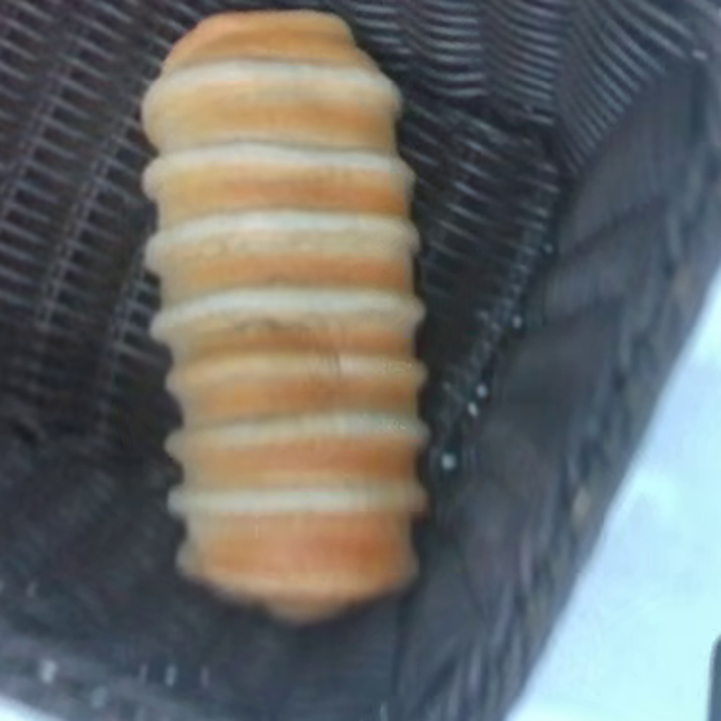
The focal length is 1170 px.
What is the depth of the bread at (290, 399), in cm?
28.9
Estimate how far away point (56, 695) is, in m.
0.233
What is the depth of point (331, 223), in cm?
27.6
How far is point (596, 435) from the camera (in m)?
0.231
